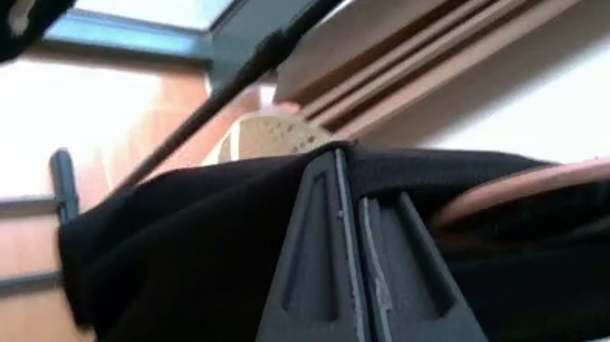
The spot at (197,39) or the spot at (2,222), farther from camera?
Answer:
The spot at (197,39)
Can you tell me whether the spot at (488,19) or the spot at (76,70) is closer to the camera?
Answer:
The spot at (488,19)
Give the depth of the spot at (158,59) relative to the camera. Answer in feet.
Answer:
4.7 ft
